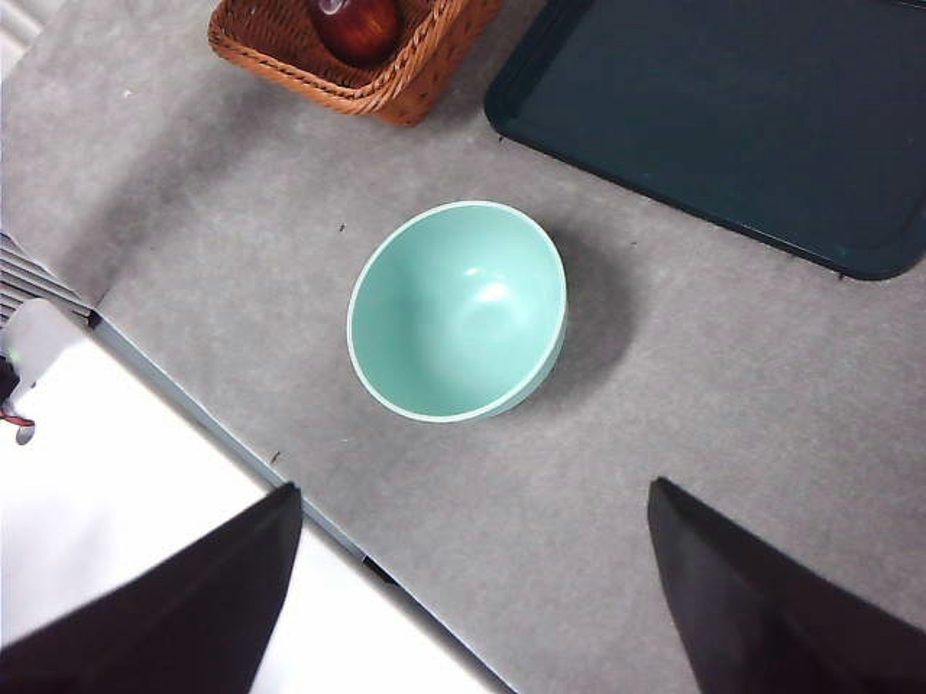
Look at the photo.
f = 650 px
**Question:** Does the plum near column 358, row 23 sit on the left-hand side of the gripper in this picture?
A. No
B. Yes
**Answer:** B.

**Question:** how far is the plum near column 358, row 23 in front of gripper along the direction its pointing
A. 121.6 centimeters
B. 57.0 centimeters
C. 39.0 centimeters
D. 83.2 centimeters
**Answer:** C.

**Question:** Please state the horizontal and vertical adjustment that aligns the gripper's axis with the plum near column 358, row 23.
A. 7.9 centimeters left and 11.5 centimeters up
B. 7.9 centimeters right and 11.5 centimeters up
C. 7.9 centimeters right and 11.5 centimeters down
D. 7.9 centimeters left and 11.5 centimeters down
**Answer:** A.

